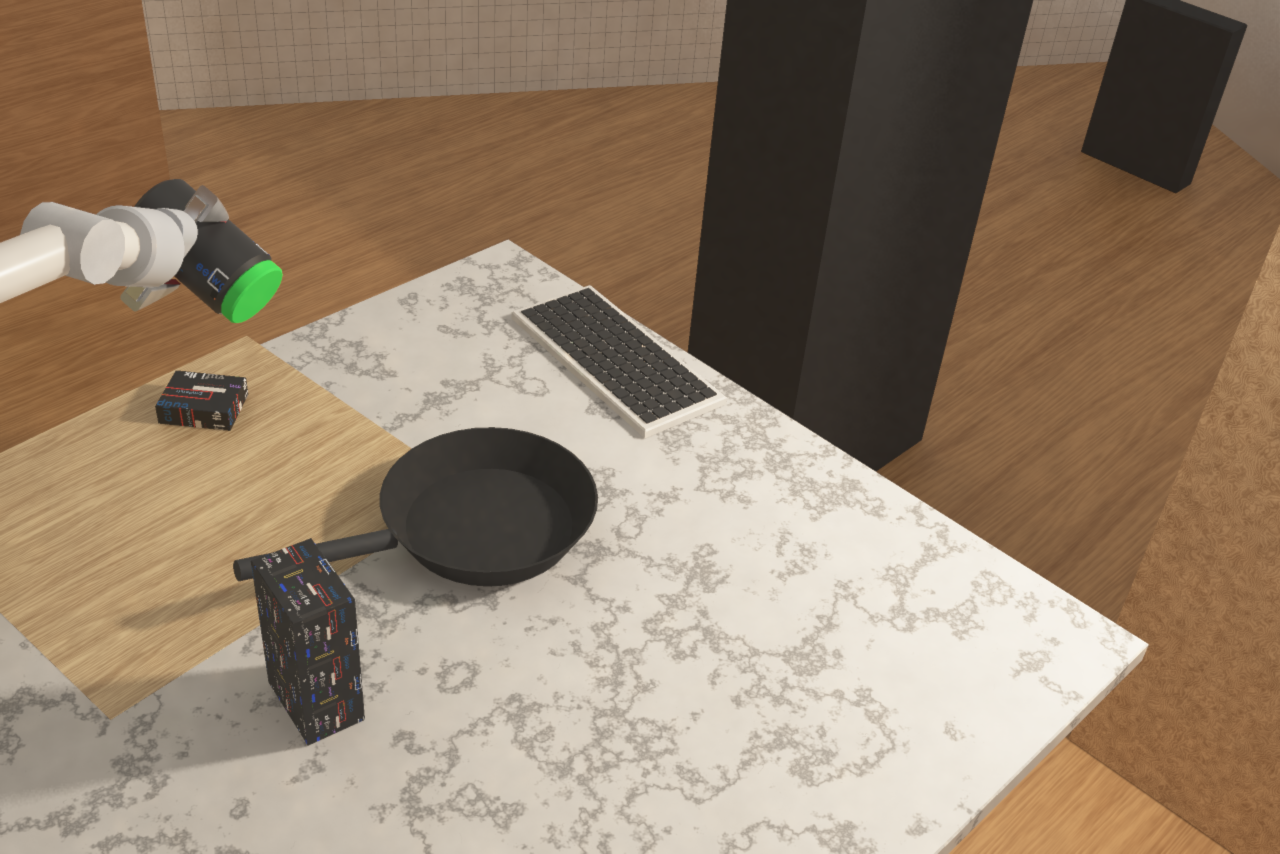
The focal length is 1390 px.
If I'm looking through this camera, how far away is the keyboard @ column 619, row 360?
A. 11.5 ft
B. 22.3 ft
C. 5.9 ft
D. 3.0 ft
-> C
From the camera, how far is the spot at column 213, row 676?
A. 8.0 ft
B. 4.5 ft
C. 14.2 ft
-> B
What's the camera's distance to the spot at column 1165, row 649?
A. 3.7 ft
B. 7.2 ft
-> B
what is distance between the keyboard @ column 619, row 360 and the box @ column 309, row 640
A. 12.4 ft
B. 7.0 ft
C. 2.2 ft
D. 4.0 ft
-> C
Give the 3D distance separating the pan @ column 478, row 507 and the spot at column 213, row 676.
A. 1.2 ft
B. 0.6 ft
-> A
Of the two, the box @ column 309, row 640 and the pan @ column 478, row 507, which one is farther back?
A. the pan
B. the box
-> A
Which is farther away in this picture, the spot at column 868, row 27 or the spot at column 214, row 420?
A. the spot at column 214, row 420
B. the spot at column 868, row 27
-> B
